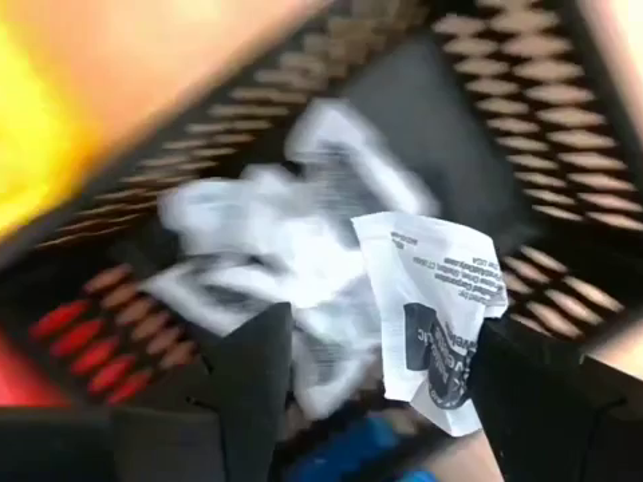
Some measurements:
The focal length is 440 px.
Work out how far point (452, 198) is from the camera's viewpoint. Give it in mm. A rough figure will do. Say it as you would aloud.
one hundred fifty-three millimetres
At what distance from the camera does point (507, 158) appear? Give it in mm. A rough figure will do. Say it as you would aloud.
one hundred forty-six millimetres
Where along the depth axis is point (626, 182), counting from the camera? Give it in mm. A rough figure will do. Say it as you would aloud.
one hundred nine millimetres
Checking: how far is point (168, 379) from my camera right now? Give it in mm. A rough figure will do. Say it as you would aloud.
sixty-seven millimetres
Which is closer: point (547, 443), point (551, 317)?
point (547, 443)
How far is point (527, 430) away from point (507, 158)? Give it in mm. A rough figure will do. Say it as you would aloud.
ninety-eight millimetres
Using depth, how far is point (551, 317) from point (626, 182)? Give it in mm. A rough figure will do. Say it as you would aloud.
forty-three millimetres
